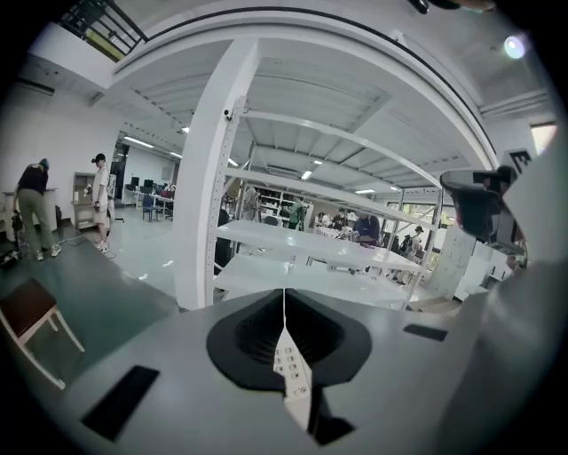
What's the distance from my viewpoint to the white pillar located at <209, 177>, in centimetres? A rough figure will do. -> Roughly 74 cm
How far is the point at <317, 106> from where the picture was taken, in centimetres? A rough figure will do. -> Roughly 160 cm
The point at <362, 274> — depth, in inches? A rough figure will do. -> Roughly 61 in
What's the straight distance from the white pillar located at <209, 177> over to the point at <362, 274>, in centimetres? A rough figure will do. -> Roughly 193 cm
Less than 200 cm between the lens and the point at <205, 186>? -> Yes
